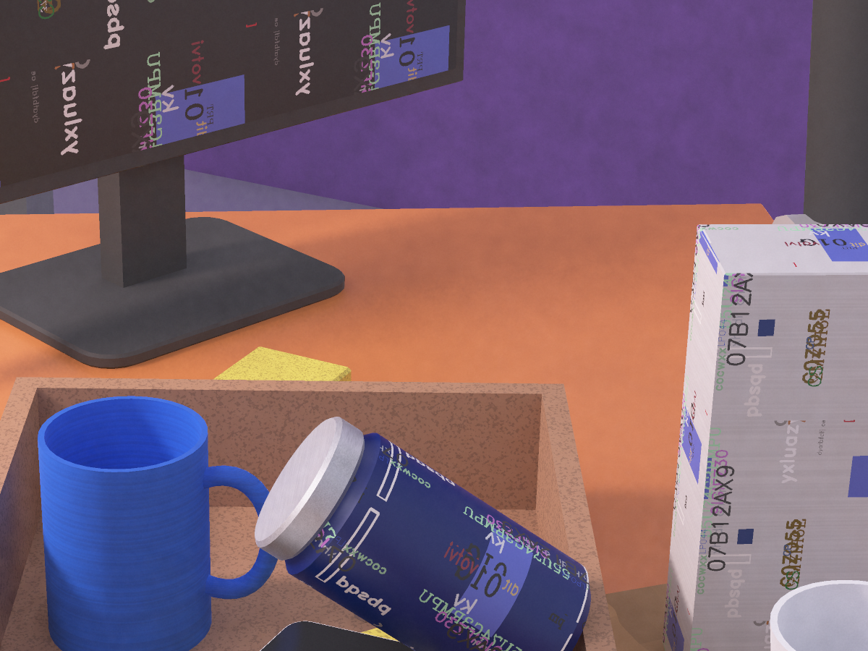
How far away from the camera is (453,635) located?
875 mm

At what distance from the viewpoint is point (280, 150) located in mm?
3928

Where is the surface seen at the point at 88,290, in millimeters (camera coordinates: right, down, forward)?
(-236, -24, 1398)

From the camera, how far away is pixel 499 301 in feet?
4.674

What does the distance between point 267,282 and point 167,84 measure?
6.13 inches

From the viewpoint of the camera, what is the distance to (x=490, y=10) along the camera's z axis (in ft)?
11.885

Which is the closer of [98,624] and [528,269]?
[98,624]

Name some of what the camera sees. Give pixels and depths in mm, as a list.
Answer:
- jar [417,550]: 862 mm

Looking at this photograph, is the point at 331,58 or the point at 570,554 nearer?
the point at 570,554

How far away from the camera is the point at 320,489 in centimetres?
85.3

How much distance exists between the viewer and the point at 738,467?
0.920 meters

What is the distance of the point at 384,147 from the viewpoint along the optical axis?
3822mm

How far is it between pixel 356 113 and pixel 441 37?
7.539 ft

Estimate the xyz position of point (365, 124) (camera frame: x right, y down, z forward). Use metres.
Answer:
(-0.128, -0.377, 3.821)

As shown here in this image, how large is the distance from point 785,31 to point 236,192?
1.125 meters

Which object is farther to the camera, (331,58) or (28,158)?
(331,58)

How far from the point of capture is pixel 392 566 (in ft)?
2.824

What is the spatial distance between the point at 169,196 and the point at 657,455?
0.404m
